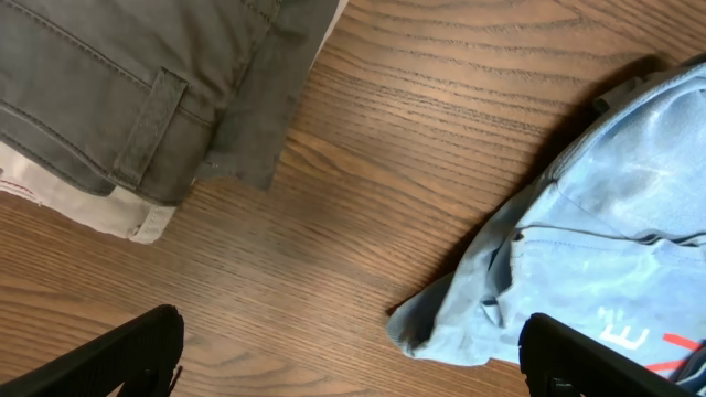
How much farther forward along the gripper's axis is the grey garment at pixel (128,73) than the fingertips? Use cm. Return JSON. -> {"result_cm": 6.6}
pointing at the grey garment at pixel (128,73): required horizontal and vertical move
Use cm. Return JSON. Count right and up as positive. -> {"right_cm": -8.2, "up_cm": 5.7}
